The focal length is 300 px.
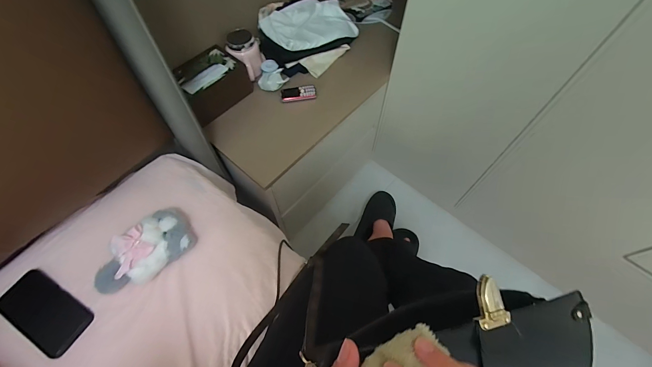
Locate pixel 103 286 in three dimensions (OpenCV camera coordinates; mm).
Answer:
(-391, 180, 520)

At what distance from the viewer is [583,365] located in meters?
0.29

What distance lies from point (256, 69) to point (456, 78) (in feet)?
2.09

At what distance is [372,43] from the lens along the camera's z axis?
37.19 inches

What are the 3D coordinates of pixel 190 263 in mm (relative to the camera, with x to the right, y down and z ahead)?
(-261, 154, 570)

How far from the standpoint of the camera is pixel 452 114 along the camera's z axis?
1021 mm

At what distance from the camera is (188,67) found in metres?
0.79

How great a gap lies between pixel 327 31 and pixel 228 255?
2.379 ft

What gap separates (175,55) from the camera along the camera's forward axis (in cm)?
75.6

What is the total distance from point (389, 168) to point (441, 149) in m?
0.20

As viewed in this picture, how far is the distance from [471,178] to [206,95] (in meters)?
0.90

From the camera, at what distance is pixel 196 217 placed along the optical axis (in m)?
0.61

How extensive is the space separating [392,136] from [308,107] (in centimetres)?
40.2

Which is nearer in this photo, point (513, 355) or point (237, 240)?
point (513, 355)

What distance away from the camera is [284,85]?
867mm

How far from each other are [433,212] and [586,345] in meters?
0.89

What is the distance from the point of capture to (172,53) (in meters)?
0.75

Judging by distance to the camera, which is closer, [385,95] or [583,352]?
[583,352]

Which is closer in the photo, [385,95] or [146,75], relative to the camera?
[146,75]

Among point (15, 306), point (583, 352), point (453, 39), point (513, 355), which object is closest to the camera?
point (513, 355)

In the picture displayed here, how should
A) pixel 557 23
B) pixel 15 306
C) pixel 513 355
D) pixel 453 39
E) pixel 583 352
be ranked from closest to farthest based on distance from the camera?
pixel 513 355 → pixel 583 352 → pixel 15 306 → pixel 557 23 → pixel 453 39

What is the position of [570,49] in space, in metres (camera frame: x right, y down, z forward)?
(0.624, -0.343, 0.758)

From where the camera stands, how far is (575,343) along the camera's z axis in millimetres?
284
